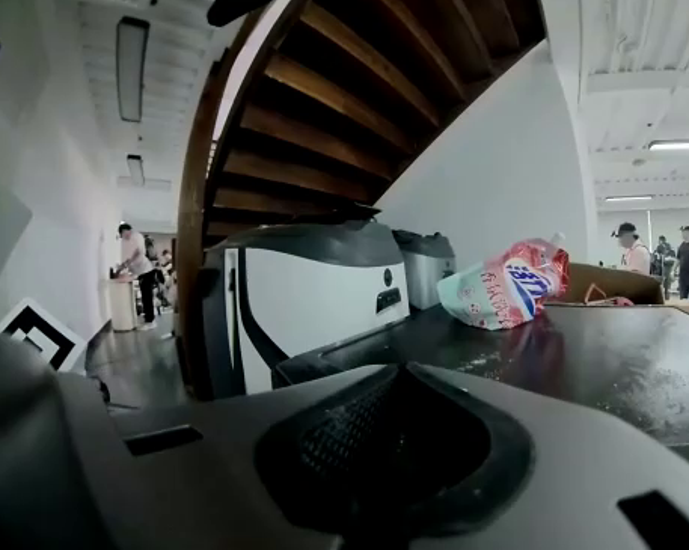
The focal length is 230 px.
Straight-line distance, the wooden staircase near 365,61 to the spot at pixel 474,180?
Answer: 107.7 centimetres
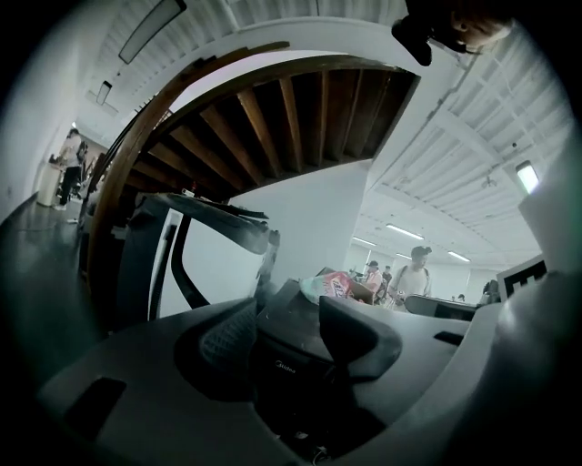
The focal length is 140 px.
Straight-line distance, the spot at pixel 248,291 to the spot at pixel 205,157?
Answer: 130.7 centimetres
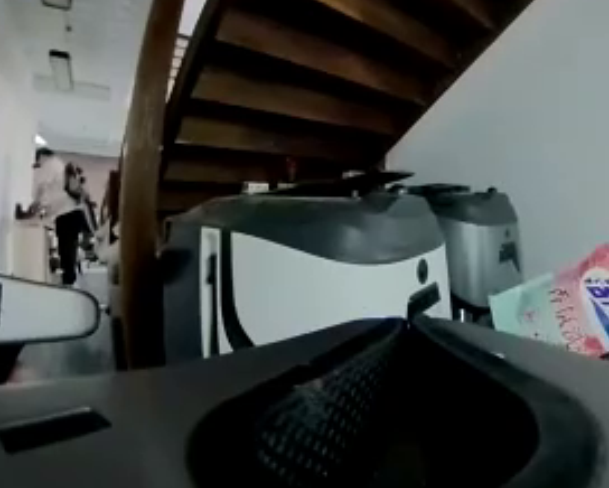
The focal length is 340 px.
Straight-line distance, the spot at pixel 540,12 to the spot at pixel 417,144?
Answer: 106.8 centimetres
